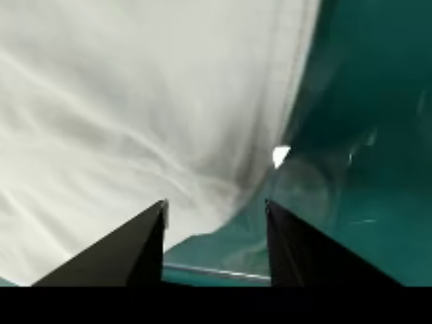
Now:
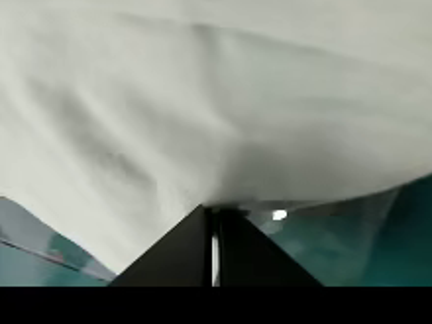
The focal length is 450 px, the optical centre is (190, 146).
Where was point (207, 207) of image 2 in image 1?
on the gripper
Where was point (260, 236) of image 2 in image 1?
on the gripper
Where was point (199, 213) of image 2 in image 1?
on the gripper
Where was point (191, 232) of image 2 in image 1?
on the gripper
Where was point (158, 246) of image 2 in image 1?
on the gripper
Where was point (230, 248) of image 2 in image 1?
on the gripper
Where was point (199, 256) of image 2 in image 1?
on the gripper
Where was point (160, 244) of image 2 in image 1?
on the gripper
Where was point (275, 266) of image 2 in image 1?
on the gripper
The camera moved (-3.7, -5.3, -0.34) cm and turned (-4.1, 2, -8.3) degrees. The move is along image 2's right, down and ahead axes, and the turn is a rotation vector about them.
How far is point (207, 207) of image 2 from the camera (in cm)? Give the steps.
Same point in image 1: it moves with the camera, so can't triangulate
Depth by eye ~ 16.0 cm
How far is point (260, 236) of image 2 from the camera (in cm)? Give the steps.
Same point in image 1: it moves with the camera, so can't triangulate
Depth by eye ~ 13.4 cm
